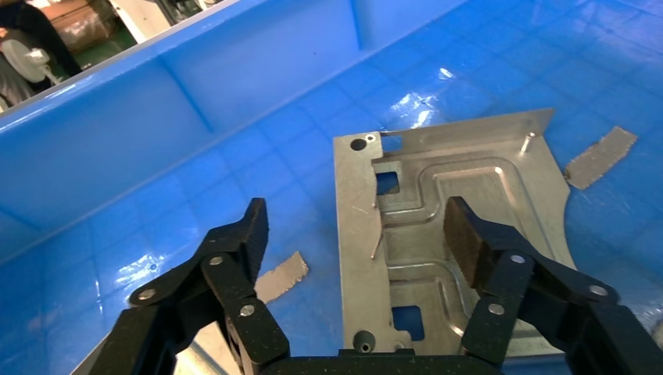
In this image, the depth of point (77, 329) is roughly 265 millimeters.
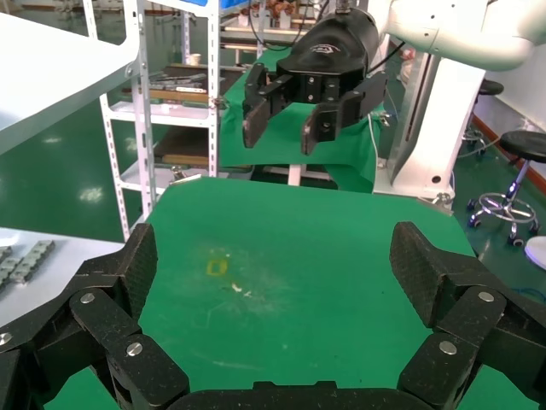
In this image, the depth of point (41, 357) is roughly 91 millimeters.
